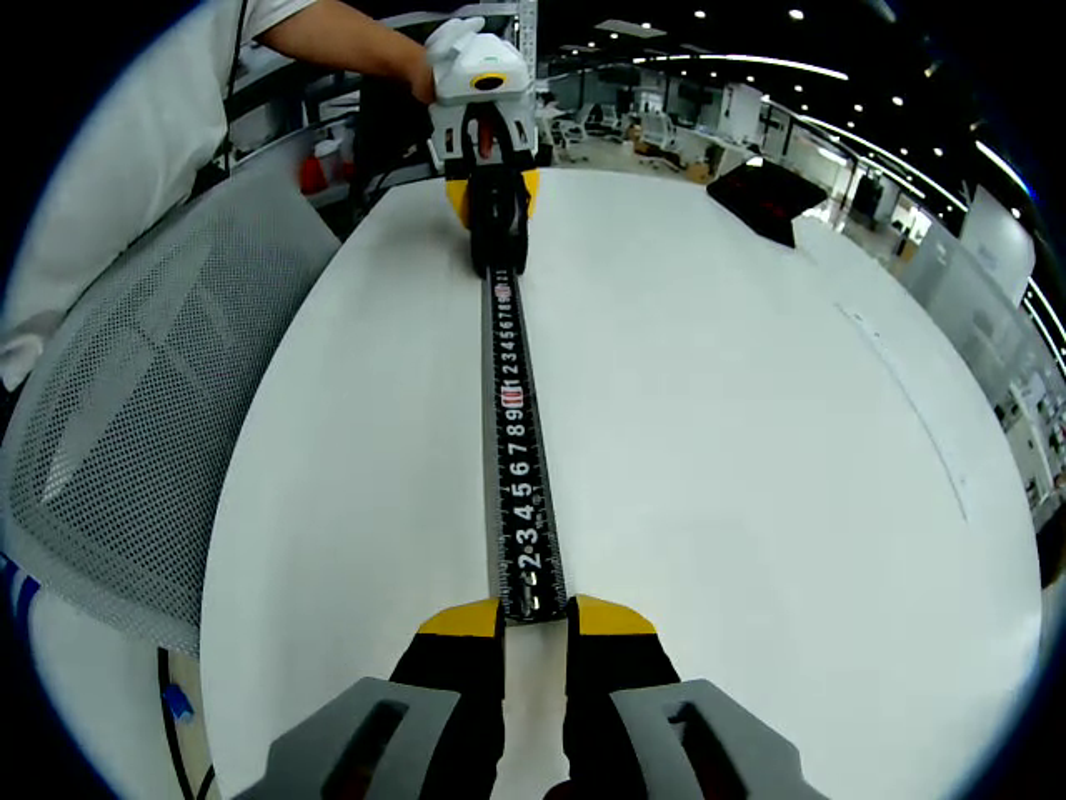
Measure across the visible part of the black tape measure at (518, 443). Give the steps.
Real size ≈ 2.6 cm
Edge pixels: (486, 449), (542, 440)
Apparent size = √((542 − 486)² + (449 − 440)²) = 57 px
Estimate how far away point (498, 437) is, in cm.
16.1
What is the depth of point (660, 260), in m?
0.290
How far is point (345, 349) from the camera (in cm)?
21.1
